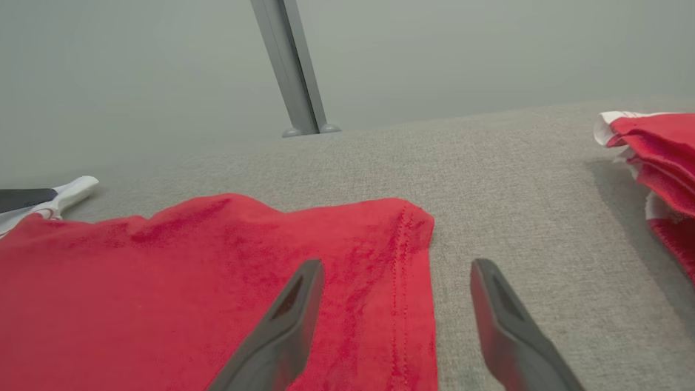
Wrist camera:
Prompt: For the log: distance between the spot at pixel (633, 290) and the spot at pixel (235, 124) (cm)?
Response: Around 68.4 cm.

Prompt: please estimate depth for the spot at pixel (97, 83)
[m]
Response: Around 0.701 m.

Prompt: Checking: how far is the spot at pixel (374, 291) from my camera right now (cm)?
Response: Around 16.1 cm.

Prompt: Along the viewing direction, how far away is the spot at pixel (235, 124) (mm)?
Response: Around 716 mm.

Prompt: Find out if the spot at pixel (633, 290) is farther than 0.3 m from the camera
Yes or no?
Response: No.

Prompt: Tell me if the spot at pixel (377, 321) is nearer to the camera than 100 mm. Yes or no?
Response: No.

